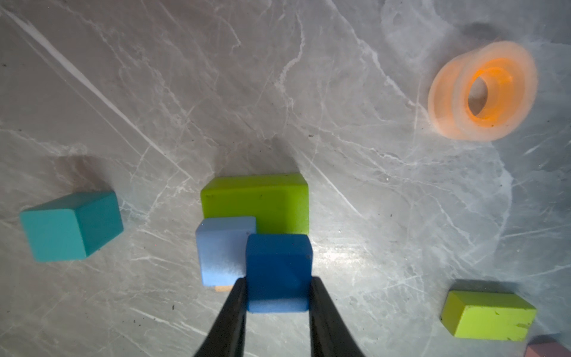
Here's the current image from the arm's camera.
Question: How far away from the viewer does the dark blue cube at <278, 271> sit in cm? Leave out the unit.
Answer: 8.8

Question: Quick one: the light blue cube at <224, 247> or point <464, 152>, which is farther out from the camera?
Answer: point <464, 152>

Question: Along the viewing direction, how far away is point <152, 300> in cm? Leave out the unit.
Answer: 15.9

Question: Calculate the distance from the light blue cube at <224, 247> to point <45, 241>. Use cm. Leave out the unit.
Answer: 10.4

